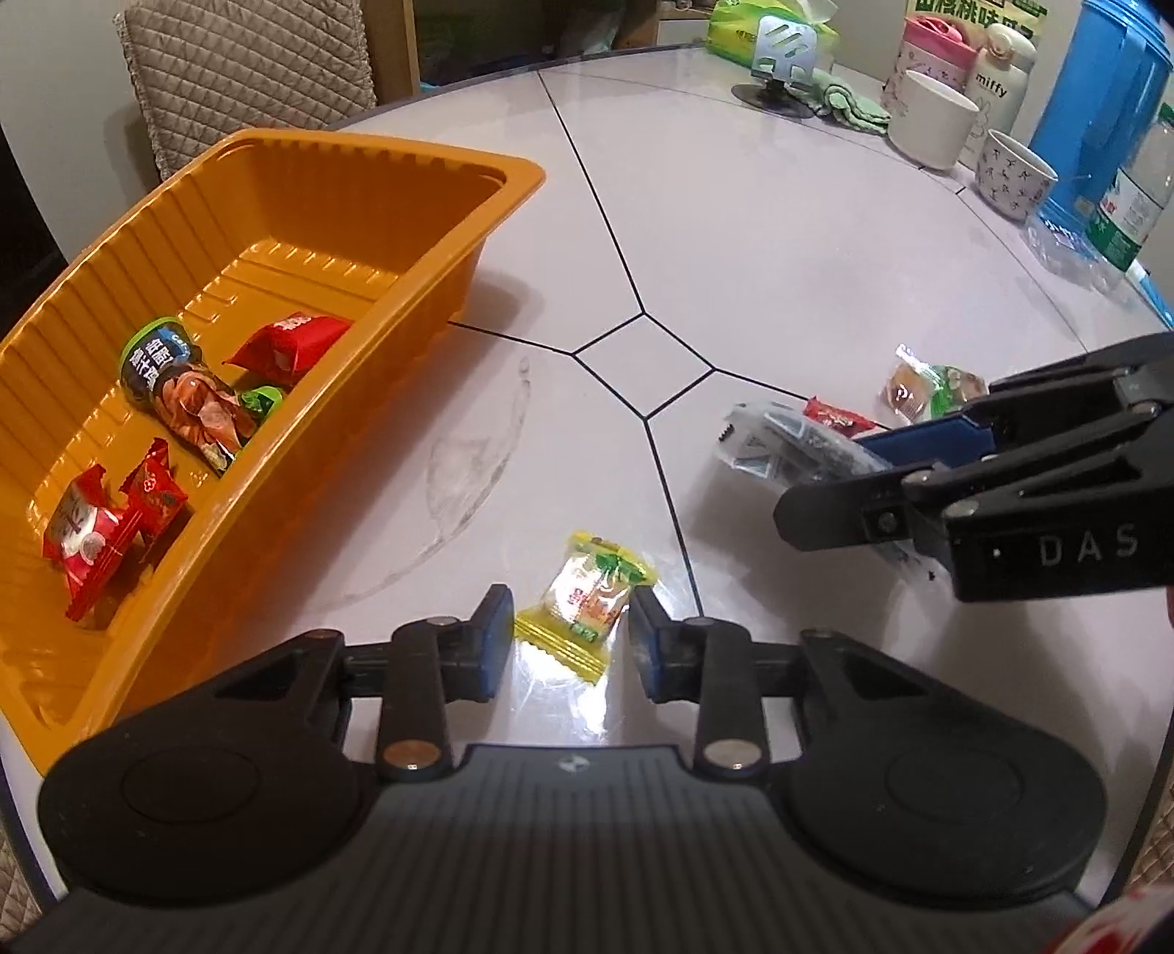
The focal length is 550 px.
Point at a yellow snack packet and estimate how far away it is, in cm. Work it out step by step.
Position in the image: (572, 621)
Opposite edges: (552, 655), (619, 546)
Span in pixels = sqrt((619 - 552)^2 + (655 - 546)^2) = 128 px
Real span ≈ 4.2 cm
Depth = focal length * real span / span in pixels = 550 * 4.2 / 128 = 18.0 cm
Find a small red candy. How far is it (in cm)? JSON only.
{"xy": [291, 346], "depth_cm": 18.7}
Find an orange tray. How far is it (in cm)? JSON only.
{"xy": [368, 230], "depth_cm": 24.7}
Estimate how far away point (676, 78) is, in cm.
45.9
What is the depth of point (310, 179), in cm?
23.9
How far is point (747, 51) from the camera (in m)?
0.494
